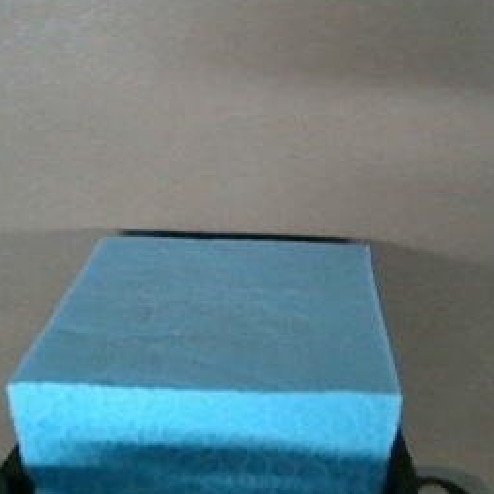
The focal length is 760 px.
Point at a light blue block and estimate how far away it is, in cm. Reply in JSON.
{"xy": [205, 399], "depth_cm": 11.7}
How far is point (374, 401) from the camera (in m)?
0.117
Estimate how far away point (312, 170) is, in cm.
16.2
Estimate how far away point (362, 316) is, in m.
0.138
